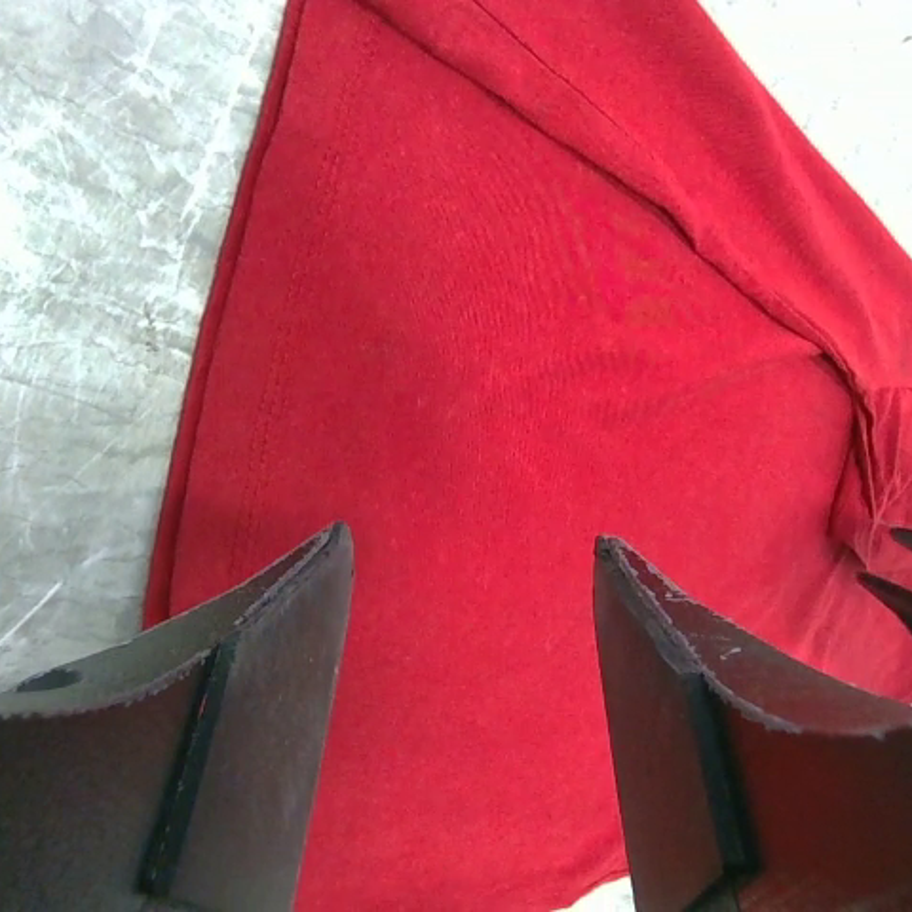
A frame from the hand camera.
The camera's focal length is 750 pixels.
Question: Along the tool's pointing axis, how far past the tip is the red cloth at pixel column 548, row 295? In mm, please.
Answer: 147

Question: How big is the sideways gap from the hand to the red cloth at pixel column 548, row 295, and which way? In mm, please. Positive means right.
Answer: +22

